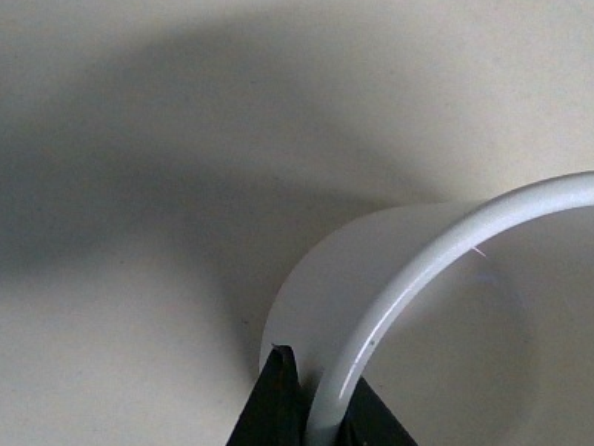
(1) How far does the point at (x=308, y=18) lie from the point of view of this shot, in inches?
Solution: ~6.2 in
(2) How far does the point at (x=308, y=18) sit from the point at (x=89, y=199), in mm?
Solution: ~74 mm
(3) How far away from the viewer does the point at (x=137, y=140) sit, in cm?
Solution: ~14.7 cm
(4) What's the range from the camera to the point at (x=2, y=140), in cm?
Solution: ~14.1 cm
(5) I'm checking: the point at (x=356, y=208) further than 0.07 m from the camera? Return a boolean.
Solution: true
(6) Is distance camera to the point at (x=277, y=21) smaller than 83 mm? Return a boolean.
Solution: false
